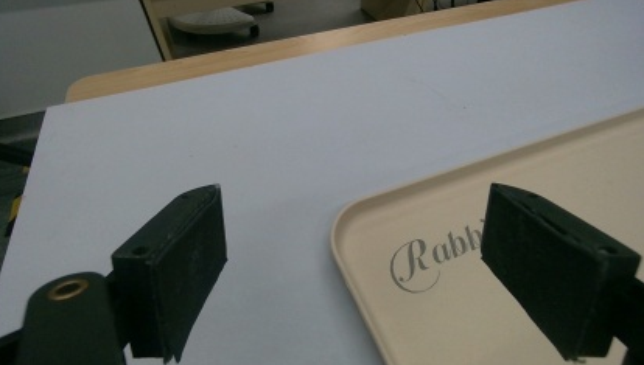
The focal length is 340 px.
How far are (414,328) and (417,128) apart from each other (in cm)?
17.6

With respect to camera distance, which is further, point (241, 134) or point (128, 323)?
point (241, 134)

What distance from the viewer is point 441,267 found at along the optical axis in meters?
0.205

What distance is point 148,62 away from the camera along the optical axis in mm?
1227

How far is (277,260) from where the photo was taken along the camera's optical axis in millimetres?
212

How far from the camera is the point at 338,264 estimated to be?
0.647 ft

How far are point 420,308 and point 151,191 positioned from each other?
205 mm

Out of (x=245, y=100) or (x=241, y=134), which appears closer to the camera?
(x=241, y=134)

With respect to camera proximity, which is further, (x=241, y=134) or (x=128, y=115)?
(x=128, y=115)

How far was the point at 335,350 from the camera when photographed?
6.92 inches

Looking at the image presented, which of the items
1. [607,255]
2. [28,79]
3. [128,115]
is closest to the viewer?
[607,255]

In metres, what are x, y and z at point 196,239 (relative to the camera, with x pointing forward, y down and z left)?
(0.080, 0.014, 0.030)

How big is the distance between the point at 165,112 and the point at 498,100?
12.64 inches

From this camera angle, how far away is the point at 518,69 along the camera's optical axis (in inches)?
14.41

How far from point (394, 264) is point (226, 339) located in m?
0.105

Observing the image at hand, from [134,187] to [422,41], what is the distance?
1.177 ft

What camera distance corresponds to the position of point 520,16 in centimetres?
46.2

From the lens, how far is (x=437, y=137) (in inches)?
11.44

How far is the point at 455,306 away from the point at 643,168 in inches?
7.95

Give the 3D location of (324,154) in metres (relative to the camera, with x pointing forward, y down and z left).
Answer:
(0.278, -0.023, -0.002)

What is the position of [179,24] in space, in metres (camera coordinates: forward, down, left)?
(1.641, -0.778, 0.697)

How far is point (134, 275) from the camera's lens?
6.4 cm

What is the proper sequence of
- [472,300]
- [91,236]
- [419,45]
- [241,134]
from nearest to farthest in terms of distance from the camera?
[472,300] < [91,236] < [241,134] < [419,45]
